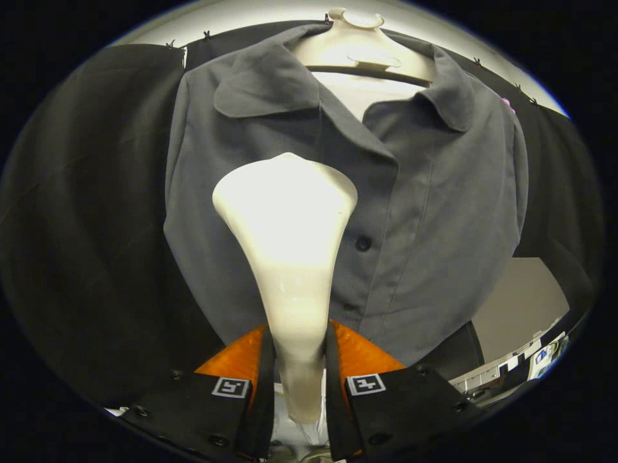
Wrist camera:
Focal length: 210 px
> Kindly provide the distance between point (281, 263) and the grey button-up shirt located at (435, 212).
17.2 cm
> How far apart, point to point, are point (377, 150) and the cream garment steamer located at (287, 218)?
9.2 cm
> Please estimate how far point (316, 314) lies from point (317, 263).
3.6 cm
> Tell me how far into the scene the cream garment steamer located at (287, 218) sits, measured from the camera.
12.6 cm
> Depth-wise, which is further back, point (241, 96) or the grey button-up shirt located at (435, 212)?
the grey button-up shirt located at (435, 212)
